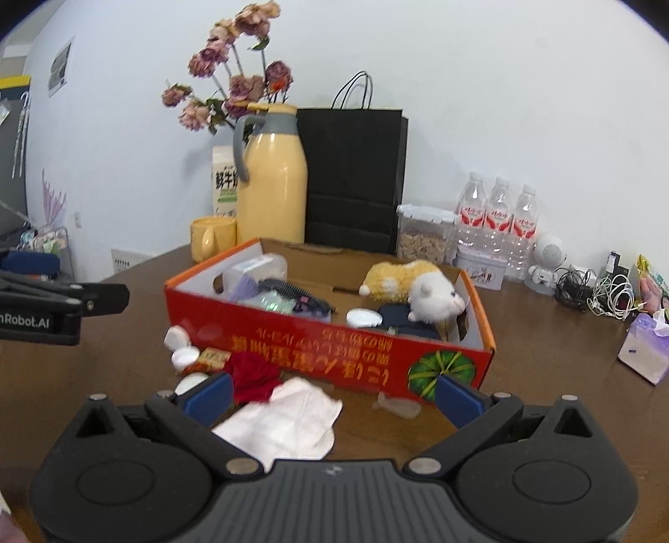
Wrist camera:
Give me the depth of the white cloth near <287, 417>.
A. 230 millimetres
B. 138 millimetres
A
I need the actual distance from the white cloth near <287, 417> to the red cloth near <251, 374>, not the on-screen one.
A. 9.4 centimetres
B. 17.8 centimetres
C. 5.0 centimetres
C
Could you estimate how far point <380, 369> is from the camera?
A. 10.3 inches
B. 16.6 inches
A
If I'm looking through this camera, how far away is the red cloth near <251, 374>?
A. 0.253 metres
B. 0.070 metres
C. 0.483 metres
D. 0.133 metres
A
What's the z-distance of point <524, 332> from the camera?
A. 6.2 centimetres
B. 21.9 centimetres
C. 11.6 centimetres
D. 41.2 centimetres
D
